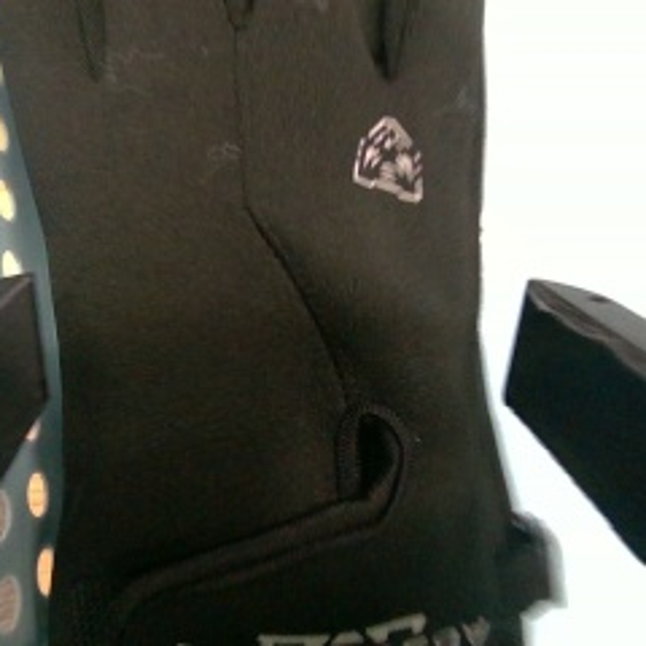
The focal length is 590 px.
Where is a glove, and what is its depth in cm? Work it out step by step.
Pixel: (248, 130)
Edge pixels: (61, 337), (477, 304)
Apparent span = √((477 - 61)² + (337 - 304)²) = 417 px
True span ≈ 7.1 cm
Distance = focal length × true span / apparent span = 590 × 7.1 / 417 = 10.0 cm
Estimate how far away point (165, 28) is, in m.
0.098
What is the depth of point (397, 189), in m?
0.098
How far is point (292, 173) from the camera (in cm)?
9.4
